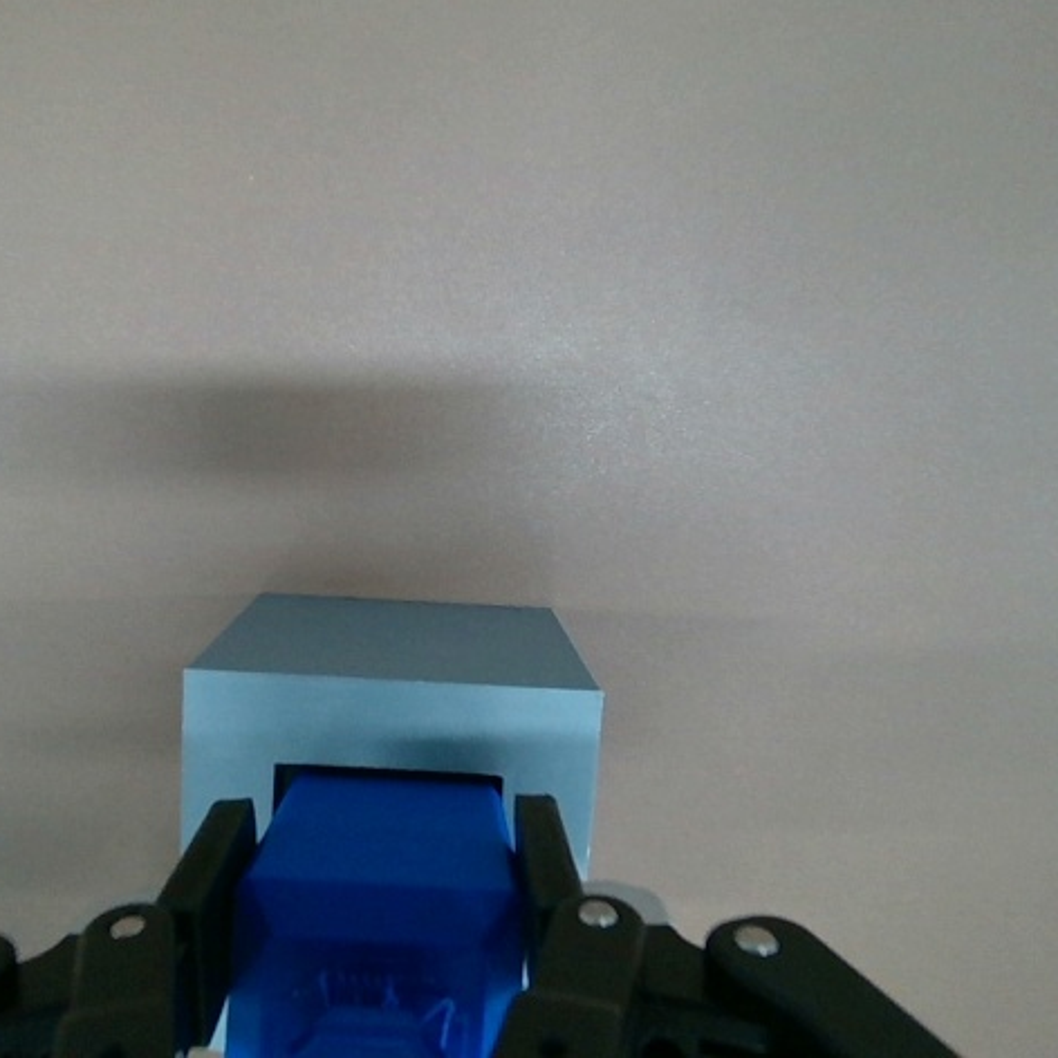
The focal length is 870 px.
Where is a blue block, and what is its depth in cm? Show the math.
Position in the image: (312, 682)
Edges: (184, 715), (596, 740)
Size in pixels = sqrt((596 - 184)^2 + (740 - 715)^2) = 413 px
Real size: about 8.8 cm
Depth = focal length * real size / size in pixels = 870 * 8.8 / 413 = 18.5 cm
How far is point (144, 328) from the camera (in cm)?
25.0
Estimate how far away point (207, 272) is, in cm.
24.9
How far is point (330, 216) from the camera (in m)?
0.247
